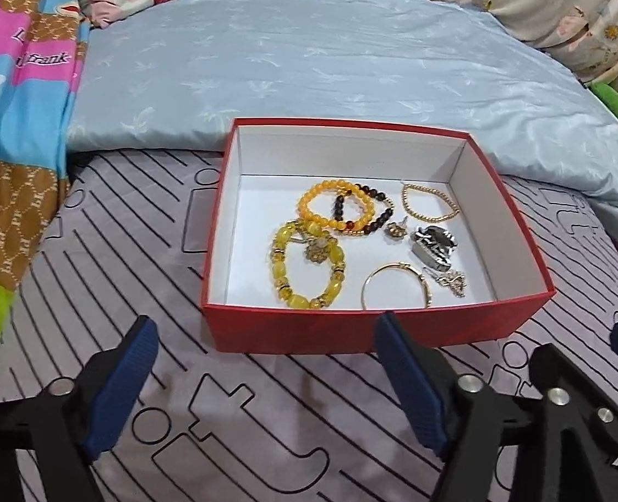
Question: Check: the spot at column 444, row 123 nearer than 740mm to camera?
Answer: Yes.

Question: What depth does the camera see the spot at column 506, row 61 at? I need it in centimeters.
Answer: Looking through the camera, the spot at column 506, row 61 is about 62.2cm away.

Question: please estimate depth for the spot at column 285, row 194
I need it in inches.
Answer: The spot at column 285, row 194 lies at roughly 12.2in from the camera.

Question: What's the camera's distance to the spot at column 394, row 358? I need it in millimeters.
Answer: In camera coordinates, the spot at column 394, row 358 has a depth of 103mm.

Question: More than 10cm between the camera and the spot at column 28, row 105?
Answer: Yes.

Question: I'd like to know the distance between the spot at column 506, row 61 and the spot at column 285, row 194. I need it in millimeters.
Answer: The spot at column 506, row 61 and the spot at column 285, row 194 sit about 717mm from each other.

